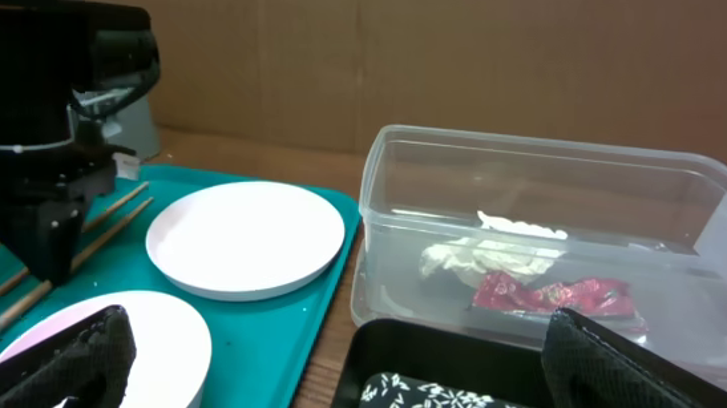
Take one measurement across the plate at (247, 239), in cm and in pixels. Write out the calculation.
Real span ≈ 18.1 cm
Opposite edges: (145, 241), (343, 241)
Span in the image = 343 - 145 = 198 px
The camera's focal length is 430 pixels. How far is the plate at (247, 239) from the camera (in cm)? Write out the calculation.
Depth = focal length * real span / span in the image = 430 * 18.1 / 198 = 39.3 cm
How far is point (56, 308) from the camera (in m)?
0.34
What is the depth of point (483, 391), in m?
0.28
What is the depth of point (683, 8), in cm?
46.6
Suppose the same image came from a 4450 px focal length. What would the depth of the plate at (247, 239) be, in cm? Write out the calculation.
Depth = focal length * real span / span in the image = 4450 * 18.1 / 198 = 406.8 cm
